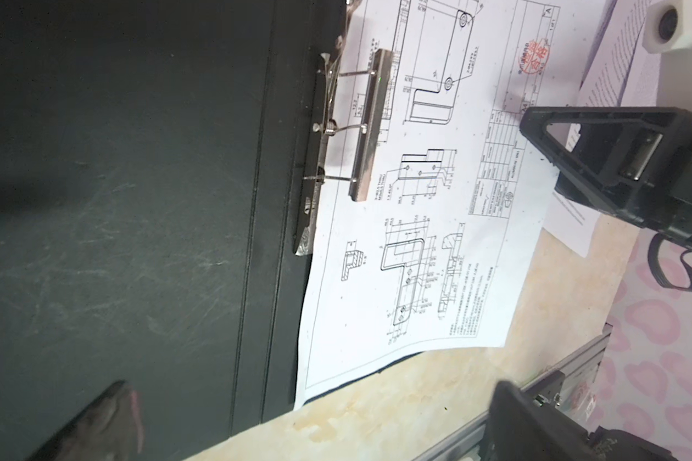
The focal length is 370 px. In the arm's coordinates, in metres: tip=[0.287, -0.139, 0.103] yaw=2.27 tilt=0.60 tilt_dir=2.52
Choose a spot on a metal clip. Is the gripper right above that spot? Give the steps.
Metal clip: pixel (364, 125)
Going straight down, the gripper lands at: (192, 256)
Error right in the picture ≈ 0.080 m
Error up in the picture ≈ 0.050 m
Picture right, in the arm's axes = (cos(yaw), sin(yaw)) = (cos(2.27), sin(2.27)) = (-0.644, 0.765)
Picture up, in the arm's axes = (-sin(yaw), cos(yaw)) = (-0.765, -0.644)
Move = error right · picture right + error up · picture up = 0.080 · (-0.644, 0.765) + 0.050 · (-0.765, -0.644) = (-0.090, 0.029) m
New position = tip + move = (0.287, -0.139) + (-0.090, 0.029) = (0.197, -0.110) m
Distance to move = √((-0.090)² + 0.029²) = 0.095 m
Lined up (within 0.02 m)? 0.095 ≥ 0.02, so no
